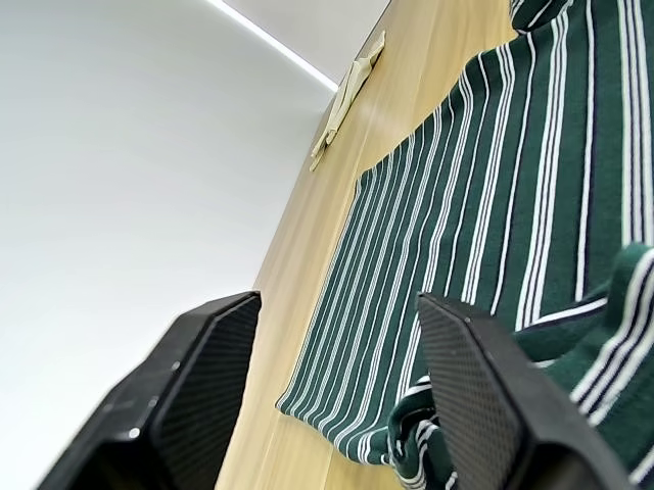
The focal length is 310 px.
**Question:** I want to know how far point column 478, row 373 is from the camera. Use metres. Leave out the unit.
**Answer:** 0.063

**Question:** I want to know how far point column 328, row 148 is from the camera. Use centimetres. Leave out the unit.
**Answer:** 67.7

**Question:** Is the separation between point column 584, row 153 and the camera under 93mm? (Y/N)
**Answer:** N

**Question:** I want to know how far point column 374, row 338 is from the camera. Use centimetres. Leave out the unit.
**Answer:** 23.4

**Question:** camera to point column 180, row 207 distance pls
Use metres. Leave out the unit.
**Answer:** 0.695

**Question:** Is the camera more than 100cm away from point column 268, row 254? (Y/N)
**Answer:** N

